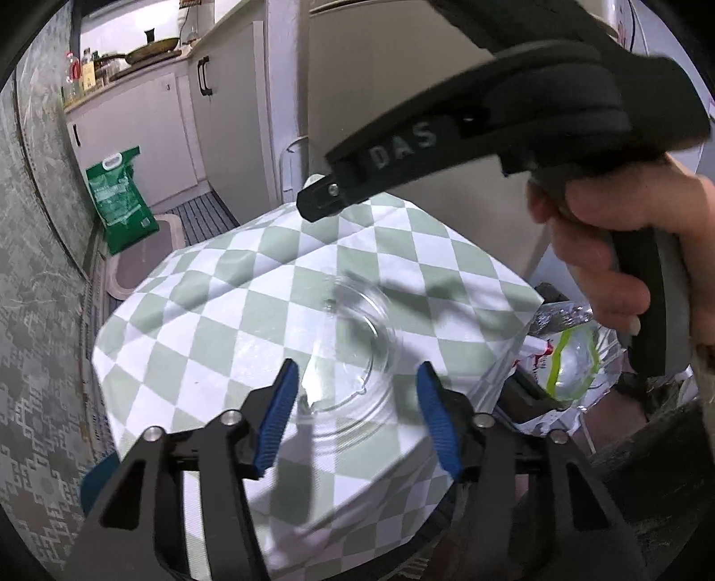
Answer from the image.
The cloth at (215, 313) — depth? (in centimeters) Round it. 16 cm
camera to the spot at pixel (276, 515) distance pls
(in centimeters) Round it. 9 cm
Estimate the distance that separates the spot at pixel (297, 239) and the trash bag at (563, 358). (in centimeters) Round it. 49 cm
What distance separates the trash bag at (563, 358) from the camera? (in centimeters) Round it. 38 cm
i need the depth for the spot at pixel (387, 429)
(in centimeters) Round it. 11 cm
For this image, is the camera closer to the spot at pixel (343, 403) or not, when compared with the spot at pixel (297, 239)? yes
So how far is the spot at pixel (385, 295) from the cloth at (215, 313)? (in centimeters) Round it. 11 cm
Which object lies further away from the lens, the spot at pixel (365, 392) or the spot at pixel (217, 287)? the spot at pixel (217, 287)
